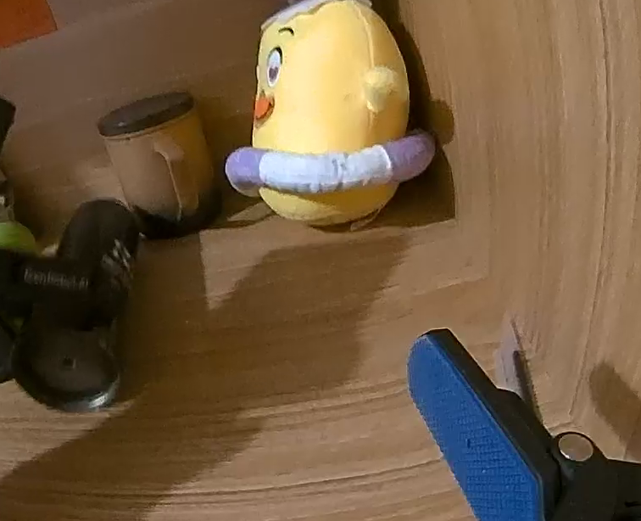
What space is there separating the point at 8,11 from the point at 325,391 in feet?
1.54

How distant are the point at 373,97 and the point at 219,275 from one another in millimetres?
178

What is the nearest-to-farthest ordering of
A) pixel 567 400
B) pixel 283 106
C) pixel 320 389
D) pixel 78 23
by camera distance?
1. pixel 567 400
2. pixel 320 389
3. pixel 283 106
4. pixel 78 23

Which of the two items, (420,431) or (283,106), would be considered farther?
(283,106)

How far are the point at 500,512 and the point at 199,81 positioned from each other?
0.48m

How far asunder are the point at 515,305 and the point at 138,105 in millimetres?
376

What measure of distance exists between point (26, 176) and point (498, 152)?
0.48 metres

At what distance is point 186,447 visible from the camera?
24.9 centimetres

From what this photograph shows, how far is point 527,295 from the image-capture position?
0.27 meters

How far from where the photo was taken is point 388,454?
23.0 centimetres

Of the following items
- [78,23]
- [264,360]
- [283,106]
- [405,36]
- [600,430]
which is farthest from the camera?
[78,23]

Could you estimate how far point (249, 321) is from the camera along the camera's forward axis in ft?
1.11

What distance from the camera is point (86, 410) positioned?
27.8cm

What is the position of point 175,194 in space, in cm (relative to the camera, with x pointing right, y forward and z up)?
(-12.3, 43.0, 5.6)

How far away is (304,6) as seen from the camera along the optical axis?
359 mm

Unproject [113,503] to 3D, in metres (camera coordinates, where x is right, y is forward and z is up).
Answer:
(-0.091, 0.219, -0.121)

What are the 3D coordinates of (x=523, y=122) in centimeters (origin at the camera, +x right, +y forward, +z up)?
(9.8, 22.7, 5.9)

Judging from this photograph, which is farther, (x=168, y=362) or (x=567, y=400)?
(x=168, y=362)

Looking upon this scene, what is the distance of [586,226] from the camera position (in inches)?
7.41

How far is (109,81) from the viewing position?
0.47 m

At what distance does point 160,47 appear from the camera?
457 mm

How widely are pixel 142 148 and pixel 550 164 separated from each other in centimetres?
32.5
